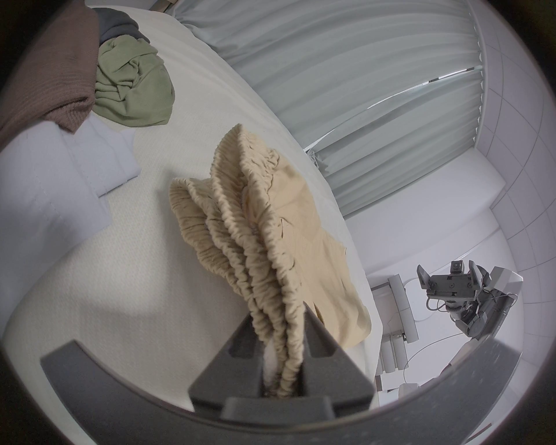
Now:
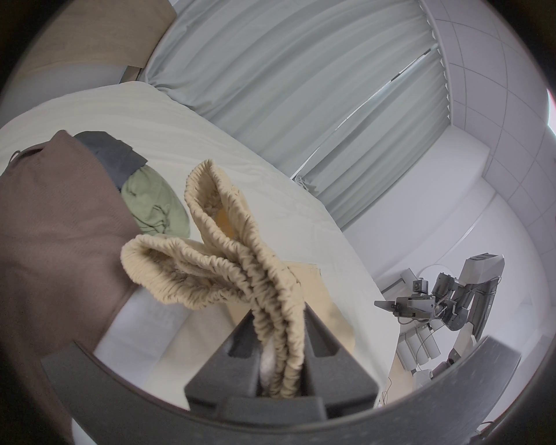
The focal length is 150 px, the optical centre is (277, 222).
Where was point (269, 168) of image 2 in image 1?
[284, 129]
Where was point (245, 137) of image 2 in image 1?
[265, 92]
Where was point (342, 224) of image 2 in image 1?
[345, 213]
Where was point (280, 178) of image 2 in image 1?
[294, 147]
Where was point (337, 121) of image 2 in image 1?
[366, 102]
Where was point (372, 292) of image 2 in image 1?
[366, 287]
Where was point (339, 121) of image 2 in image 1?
[369, 103]
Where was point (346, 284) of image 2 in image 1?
[348, 270]
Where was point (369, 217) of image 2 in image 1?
[371, 213]
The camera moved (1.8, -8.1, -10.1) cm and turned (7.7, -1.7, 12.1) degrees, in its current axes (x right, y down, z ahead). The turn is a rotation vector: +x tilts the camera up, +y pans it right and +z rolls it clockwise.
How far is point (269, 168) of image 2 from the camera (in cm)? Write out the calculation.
In image 1: (284, 129)
Lens distortion: too large to triangulate
Estimated depth ≈ 102.1 cm
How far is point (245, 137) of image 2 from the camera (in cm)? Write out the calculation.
In image 1: (265, 92)
Lens distortion: too large to triangulate
Estimated depth ≈ 102.1 cm
